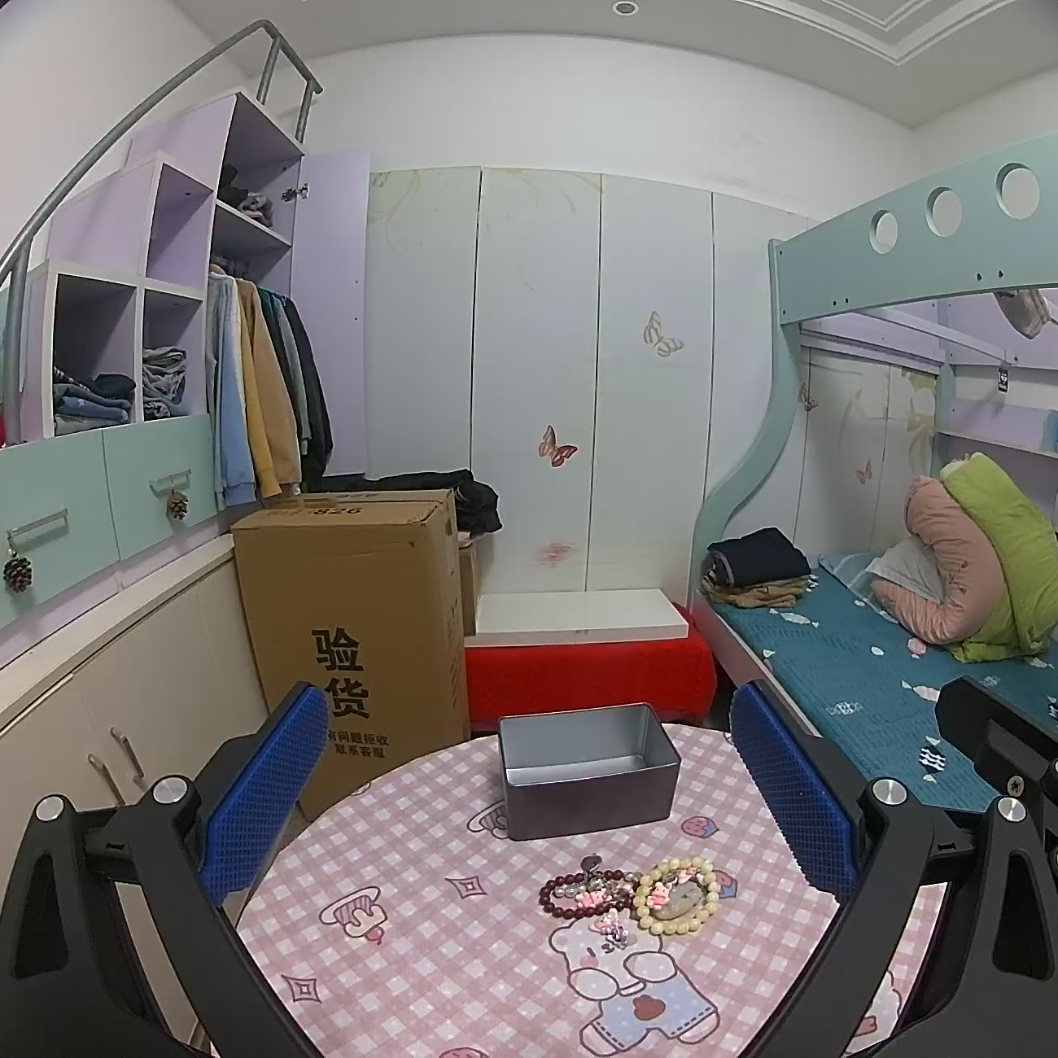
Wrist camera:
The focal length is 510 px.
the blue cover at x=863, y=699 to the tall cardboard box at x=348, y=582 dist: 118 cm
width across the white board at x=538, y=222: 39 cm
